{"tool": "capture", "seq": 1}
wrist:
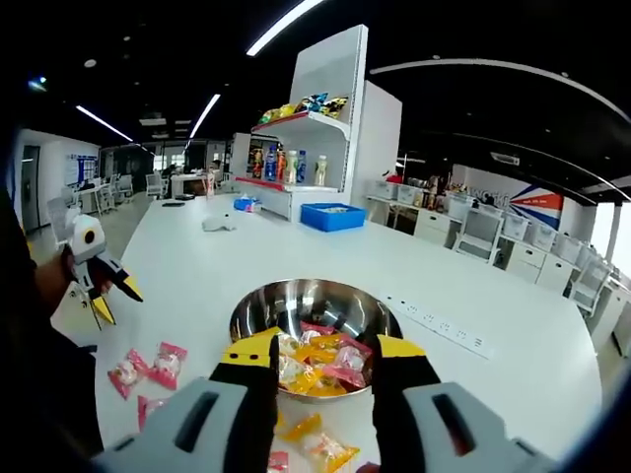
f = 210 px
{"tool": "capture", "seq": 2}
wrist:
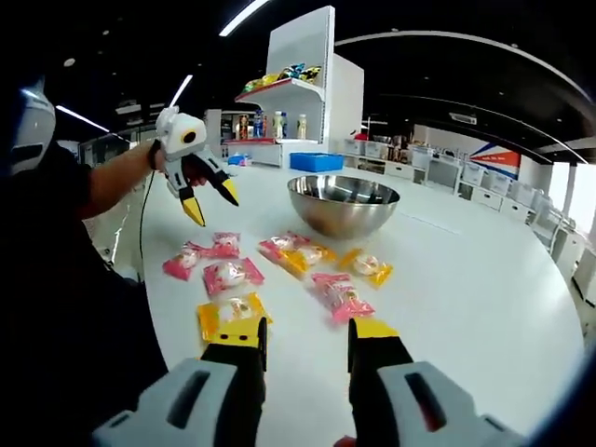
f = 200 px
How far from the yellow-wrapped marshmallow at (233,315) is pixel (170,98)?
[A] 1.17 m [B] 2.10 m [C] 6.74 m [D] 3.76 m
C
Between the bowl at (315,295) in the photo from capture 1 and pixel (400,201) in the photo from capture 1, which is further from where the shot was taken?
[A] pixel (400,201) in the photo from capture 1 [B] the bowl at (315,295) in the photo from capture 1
A
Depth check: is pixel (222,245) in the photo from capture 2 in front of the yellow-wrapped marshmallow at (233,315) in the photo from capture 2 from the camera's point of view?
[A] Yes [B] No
B
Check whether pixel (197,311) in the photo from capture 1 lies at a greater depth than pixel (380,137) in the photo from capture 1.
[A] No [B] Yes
A
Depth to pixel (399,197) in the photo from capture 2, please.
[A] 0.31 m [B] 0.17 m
A
